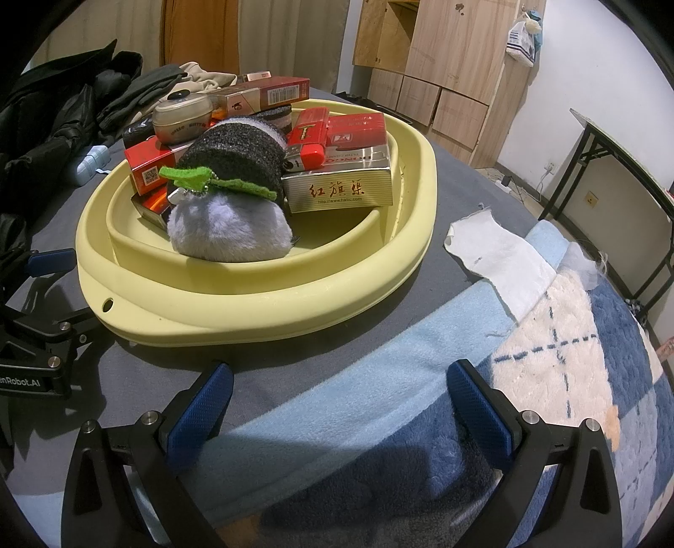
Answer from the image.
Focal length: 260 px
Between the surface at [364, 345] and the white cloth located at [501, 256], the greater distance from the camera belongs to the white cloth located at [501, 256].
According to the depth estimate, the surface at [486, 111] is 1.134m from the camera.
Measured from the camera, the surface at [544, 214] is 1.172m away.
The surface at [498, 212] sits 0.205m from the camera.
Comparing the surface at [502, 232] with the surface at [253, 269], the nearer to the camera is the surface at [253, 269].
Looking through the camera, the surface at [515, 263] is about 0.149m away.
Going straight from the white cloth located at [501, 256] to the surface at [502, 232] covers 0.034m.
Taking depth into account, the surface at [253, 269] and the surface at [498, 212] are 0.217m apart.
